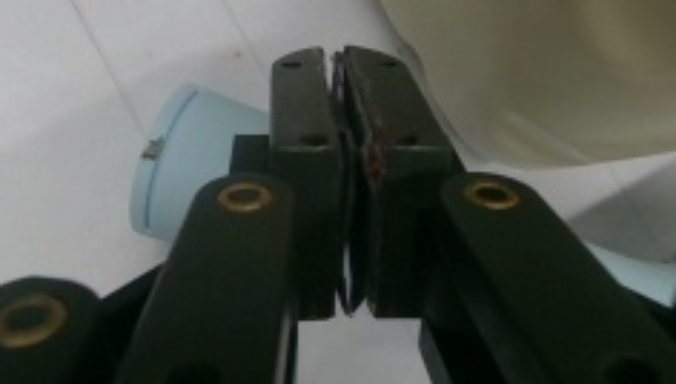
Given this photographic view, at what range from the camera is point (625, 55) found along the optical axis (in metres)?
0.074

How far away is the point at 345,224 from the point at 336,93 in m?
0.028

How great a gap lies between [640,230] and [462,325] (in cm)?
9.2

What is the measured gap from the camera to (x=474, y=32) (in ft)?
0.332

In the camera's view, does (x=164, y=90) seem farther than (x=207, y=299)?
Yes

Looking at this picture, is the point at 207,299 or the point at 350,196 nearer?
the point at 207,299

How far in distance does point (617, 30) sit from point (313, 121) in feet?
0.131

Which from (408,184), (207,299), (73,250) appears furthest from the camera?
(73,250)

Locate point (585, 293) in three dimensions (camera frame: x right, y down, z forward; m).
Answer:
(0.024, 0.010, 0.063)

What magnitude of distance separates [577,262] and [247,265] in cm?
3.5

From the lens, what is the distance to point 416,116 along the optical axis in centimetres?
9.1

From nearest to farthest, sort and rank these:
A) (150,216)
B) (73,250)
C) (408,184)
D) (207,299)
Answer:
(207,299) → (408,184) → (150,216) → (73,250)

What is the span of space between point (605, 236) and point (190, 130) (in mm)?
99

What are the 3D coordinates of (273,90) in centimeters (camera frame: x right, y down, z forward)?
(-1.0, -1.6, 9.8)

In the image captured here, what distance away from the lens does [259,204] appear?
75 millimetres

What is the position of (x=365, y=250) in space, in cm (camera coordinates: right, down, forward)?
(0.4, 0.8, 8.8)

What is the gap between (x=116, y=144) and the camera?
0.133 metres

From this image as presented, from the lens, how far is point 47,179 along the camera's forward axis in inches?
5.15

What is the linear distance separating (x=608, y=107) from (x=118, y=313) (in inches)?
2.64

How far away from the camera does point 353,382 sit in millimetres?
138

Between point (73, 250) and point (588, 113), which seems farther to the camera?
point (73, 250)

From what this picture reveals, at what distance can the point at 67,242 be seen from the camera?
13.1cm

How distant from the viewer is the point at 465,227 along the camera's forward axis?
0.072 m
